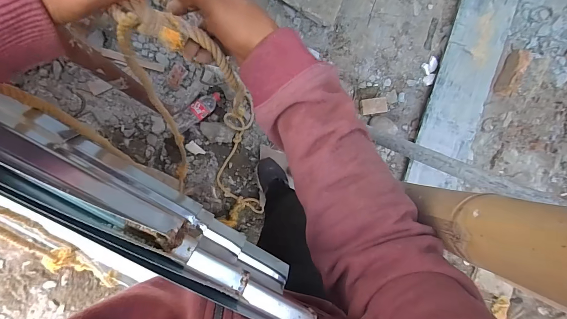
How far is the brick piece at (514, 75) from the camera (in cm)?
116.5
